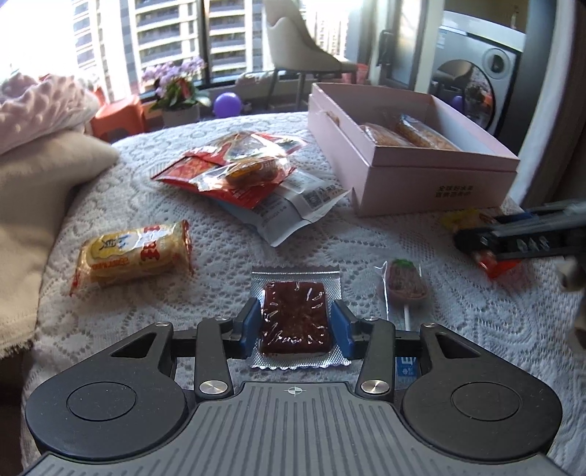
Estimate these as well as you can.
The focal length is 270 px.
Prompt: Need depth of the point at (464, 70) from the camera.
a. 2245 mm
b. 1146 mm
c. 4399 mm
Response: b

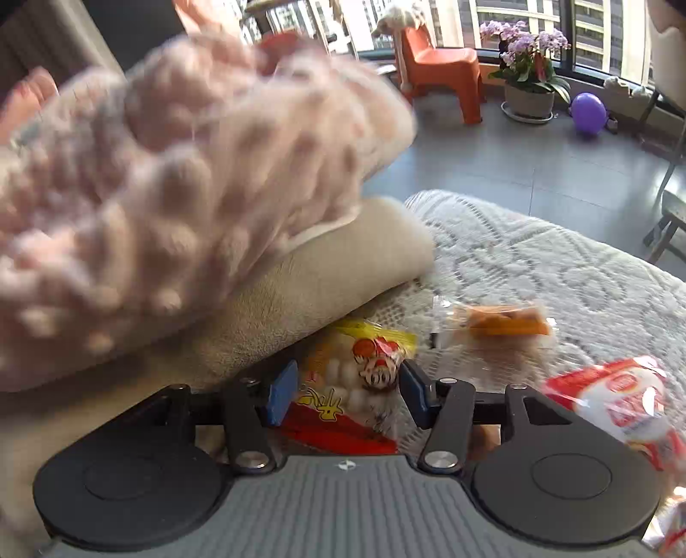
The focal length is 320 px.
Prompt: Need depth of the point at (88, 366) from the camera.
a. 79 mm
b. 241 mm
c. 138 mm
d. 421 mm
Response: a

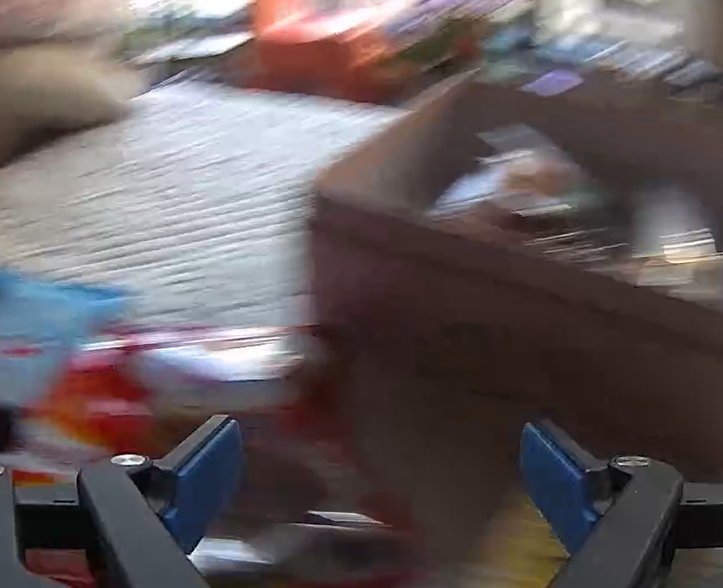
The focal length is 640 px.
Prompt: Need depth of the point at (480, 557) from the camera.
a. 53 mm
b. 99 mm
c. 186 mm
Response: c

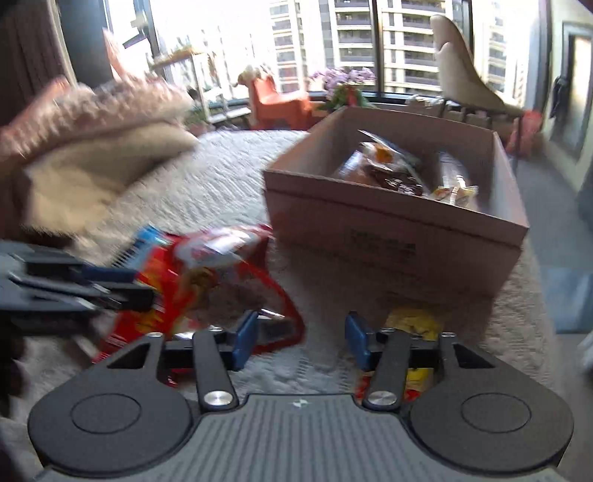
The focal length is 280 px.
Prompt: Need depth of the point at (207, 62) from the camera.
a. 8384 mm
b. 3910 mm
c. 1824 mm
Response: c

